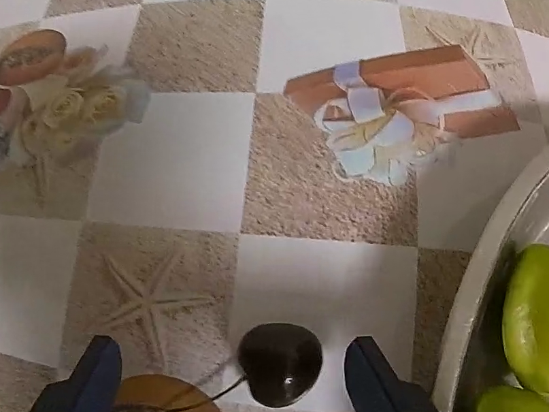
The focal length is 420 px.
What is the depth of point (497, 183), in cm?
14.4
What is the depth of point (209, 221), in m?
0.159
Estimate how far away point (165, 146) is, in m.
0.171
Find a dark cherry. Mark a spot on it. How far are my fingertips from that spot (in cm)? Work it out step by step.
Where the fingertips would meet: at (232, 351), depth ≈ 12.9 cm
Dark cherry: at (281, 373), depth ≈ 12.3 cm
Forward = object depth − fingertip depth = 12.3 − 12.9 = -0.6 cm
Right of the fingertips ≈ 1.5 cm
Down from the fingertips ≈ 0.6 cm
Distance = √(forward² + right² + down²) = √((-0.6)² + 1.5² + 0.6²) = 1.7 cm
